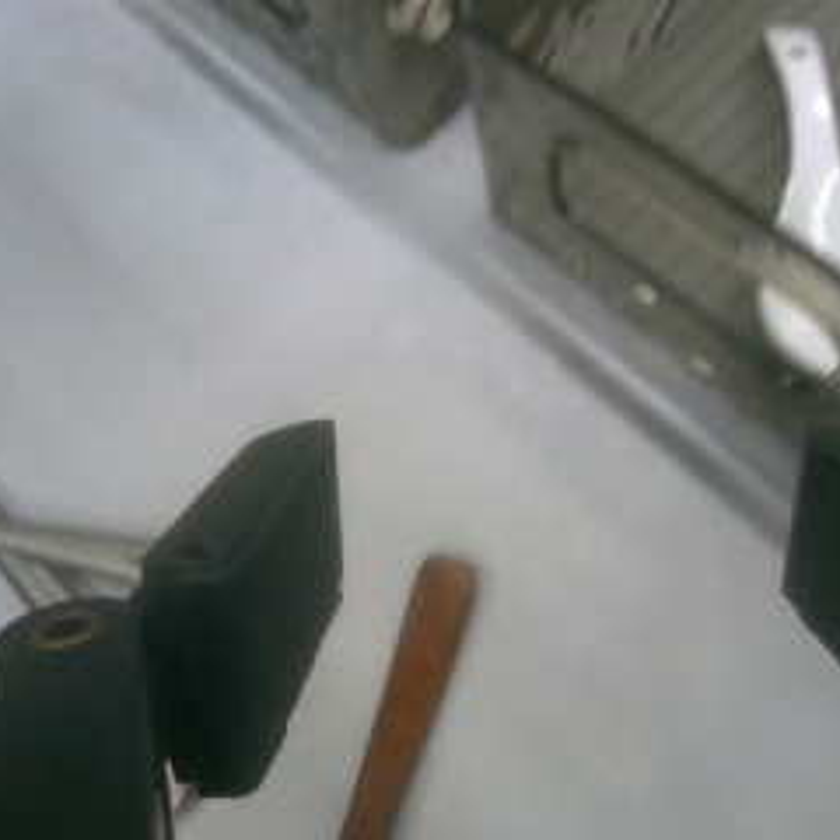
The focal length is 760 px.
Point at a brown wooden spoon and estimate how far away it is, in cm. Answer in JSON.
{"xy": [411, 691], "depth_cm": 18.7}
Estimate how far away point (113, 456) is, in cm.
22.3
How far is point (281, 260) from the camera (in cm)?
24.2
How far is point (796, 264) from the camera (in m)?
0.145
